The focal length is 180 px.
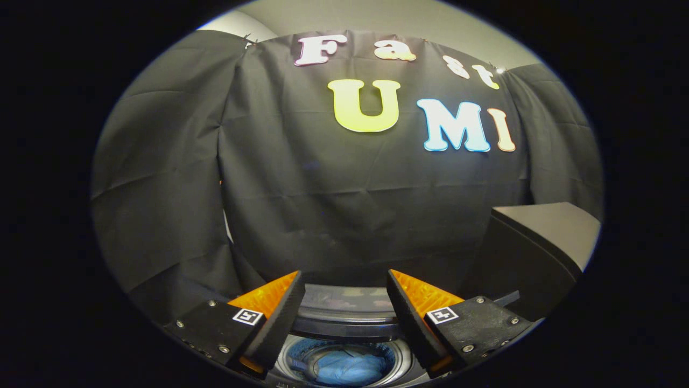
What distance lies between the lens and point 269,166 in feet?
2.055

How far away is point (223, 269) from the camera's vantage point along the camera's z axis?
0.513 m

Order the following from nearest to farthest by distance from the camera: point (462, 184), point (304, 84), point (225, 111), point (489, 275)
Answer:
point (489, 275) < point (225, 111) < point (304, 84) < point (462, 184)

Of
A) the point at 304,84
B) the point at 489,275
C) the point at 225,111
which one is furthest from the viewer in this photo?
the point at 304,84

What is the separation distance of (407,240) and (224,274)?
80.9 centimetres

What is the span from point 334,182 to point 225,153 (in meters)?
0.464

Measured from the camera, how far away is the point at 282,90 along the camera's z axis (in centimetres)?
57.1

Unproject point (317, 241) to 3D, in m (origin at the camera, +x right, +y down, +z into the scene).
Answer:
(-0.135, 0.196, 0.722)

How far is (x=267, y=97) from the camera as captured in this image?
1.828 ft

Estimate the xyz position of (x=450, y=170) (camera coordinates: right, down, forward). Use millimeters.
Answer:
(463, -161, 699)

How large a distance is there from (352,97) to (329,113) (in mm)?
139

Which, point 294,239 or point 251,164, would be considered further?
point 294,239

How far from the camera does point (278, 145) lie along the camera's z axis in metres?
0.626

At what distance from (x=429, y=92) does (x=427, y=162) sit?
16.24 inches

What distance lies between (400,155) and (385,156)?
0.219 feet

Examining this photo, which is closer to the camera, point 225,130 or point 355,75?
point 225,130

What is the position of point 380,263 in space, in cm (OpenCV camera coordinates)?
(14.8, 33.2, 77.1)

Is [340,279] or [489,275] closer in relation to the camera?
[489,275]

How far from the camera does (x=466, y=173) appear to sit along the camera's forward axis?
691 millimetres

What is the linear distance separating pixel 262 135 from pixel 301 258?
60.7 cm

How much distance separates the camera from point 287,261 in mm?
686

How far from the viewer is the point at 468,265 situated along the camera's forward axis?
77.7 centimetres

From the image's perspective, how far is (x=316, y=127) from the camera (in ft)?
2.140
